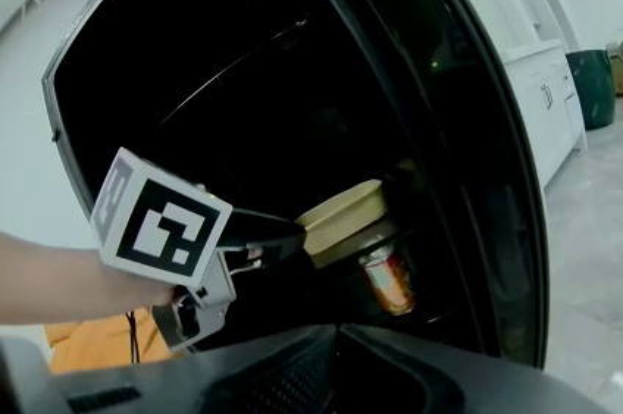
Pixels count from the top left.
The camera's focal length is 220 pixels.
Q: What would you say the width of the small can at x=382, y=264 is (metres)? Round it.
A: 0.05
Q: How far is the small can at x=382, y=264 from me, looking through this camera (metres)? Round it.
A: 0.29
